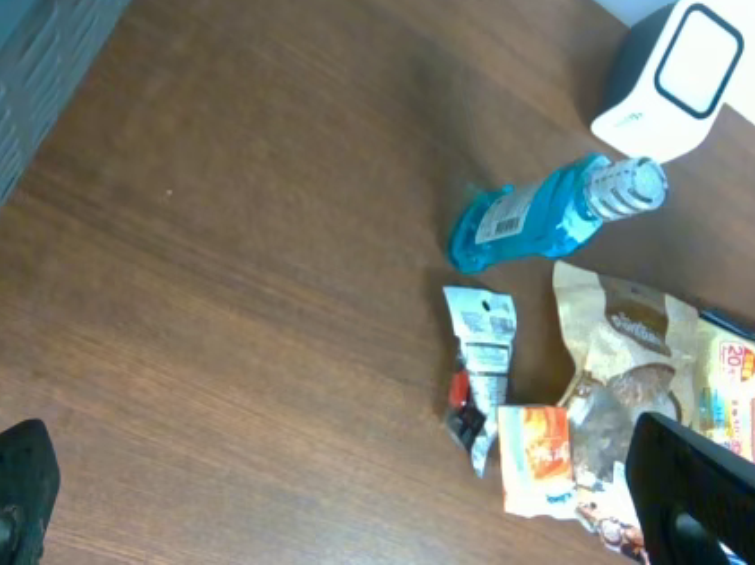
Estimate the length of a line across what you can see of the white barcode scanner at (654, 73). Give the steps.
Physical span ≈ 9.8 cm
Opposite edges: (618, 57), (721, 103)
Apparent span = √((721 - 618)² + (103 - 57)²) = 113 px
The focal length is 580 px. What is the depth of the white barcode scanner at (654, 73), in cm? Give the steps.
Depth = focal length × physical span / apparent span = 580 × 9.8 / 113 = 50.3 cm
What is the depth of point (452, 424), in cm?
44.4
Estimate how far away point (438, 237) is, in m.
0.47
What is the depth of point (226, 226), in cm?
40.7
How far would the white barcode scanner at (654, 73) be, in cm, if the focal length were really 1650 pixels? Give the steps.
Depth = focal length × physical span / apparent span = 1650 × 9.8 / 113 = 143.1 cm
